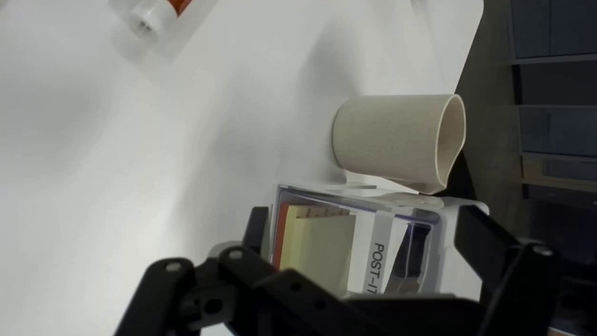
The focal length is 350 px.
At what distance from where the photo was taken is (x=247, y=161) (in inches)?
10.23

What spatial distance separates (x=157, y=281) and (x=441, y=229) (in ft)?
0.520

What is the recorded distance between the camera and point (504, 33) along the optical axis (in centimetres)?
378.6

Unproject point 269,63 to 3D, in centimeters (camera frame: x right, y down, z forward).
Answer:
(-2.2, -7.9, 26.4)

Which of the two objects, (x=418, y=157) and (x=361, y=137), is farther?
(x=361, y=137)

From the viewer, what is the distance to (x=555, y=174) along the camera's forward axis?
4699 mm

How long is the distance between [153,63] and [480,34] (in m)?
3.614

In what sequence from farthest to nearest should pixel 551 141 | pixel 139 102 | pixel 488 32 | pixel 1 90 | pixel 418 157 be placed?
pixel 551 141 → pixel 488 32 → pixel 418 157 → pixel 139 102 → pixel 1 90

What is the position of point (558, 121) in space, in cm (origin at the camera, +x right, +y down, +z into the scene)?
(321.1, -57.1, 431.5)

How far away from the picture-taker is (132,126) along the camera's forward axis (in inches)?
7.53

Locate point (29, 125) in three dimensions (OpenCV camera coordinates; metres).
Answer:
(-0.119, -0.019, 0.156)

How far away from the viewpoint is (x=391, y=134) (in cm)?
29.4

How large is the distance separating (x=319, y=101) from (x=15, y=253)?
9.42 inches

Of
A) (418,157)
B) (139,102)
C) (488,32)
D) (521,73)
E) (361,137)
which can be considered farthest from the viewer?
(521,73)

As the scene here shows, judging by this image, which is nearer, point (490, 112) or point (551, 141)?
point (490, 112)

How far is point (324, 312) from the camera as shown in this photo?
8.2cm

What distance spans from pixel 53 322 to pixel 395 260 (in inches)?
7.31

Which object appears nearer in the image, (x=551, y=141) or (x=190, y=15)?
(x=190, y=15)

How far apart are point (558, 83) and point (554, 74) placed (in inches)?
5.44

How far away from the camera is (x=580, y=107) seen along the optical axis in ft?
13.247

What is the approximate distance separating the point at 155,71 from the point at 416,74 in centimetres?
37.8

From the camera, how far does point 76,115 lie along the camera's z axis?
0.557 ft

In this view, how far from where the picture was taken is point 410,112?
290 mm
